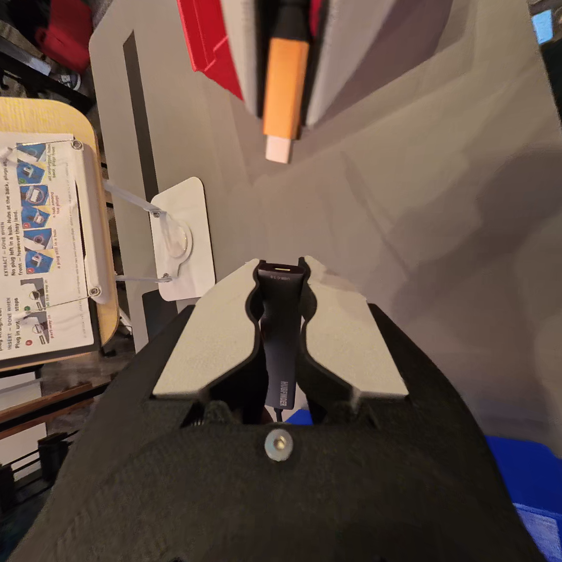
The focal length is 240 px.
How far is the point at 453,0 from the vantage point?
0.806 ft

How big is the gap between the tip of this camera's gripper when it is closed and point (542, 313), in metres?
0.264

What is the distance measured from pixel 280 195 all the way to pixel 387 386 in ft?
1.102

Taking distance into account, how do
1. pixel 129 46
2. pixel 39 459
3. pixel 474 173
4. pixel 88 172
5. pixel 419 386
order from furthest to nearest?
pixel 39 459, pixel 129 46, pixel 88 172, pixel 474 173, pixel 419 386

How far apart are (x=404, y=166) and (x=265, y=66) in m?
0.269

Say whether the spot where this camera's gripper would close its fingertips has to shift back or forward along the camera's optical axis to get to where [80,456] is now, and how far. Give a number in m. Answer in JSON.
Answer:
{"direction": "back", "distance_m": 0.092}

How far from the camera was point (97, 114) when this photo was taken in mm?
1968

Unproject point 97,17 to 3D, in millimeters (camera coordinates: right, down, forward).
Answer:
(-1478, -2120, 1897)

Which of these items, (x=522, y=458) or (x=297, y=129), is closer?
(x=297, y=129)

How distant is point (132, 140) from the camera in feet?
1.786

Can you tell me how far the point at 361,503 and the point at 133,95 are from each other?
0.756 m

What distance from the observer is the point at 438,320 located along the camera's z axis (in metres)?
0.265

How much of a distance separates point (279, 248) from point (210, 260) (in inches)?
5.77

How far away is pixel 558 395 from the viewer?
22.1 centimetres

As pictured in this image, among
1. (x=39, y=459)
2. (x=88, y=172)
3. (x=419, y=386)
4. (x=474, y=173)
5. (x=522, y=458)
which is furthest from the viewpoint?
(x=39, y=459)

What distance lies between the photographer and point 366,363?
7.0 cm

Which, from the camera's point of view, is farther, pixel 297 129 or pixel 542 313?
pixel 542 313

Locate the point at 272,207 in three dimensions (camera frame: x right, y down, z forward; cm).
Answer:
(-1.4, -11.5, 36.7)

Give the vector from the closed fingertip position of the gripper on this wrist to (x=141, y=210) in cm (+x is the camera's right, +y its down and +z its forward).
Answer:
(-32.1, -15.0, 39.8)

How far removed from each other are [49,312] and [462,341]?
48.4cm

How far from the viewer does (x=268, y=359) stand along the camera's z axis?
131 mm

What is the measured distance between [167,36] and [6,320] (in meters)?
0.573

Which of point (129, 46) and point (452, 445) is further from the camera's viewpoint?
point (129, 46)

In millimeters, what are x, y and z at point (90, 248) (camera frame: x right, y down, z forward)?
(-238, -41, 294)

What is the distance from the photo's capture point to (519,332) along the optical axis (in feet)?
0.761

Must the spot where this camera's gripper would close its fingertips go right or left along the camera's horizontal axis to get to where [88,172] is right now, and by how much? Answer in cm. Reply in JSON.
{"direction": "left", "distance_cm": 25.0}

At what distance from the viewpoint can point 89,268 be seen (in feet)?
0.961
